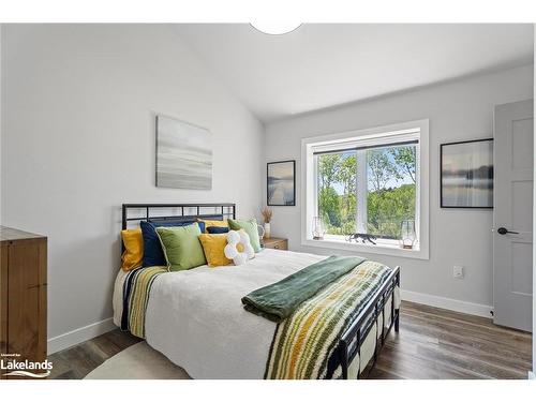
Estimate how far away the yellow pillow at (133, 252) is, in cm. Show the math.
Endpoints: (131, 229), (132, 269)
Real span ≈ 35.8 cm
Apparent span = √((132 − 131)² + (269 − 229)²) = 40 px
Focal length ≈ 260 px
Distance from the camera = focal length × real span / apparent span = 260 × 35.8 / 40 = 232.7 cm
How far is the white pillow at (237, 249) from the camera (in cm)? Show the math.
Endpoints: (239, 229), (239, 264)
Real span ≈ 32.6 cm
Apparent span = 264 − 229 = 35 px
Distance from the camera = focal length × real span / apparent span = 260 × 32.6 / 35 = 242.2 cm
